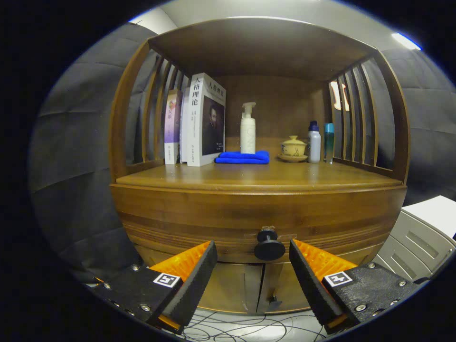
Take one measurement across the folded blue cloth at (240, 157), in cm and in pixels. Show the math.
Actual size ≈ 13.1 cm
Endpoints: (217, 157), (269, 157)
Apparent size = 269 − 217 = 52 px
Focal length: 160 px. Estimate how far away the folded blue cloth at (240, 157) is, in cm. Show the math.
Depth = focal length × actual size / apparent size = 160 × 13.1 / 52 = 40.3 cm
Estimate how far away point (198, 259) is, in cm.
10.6
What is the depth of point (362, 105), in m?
0.287
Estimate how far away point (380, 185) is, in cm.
19.5
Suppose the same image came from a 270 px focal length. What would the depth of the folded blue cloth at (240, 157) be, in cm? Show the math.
Depth = focal length × actual size / apparent size = 270 × 13.1 / 52 = 68.0 cm
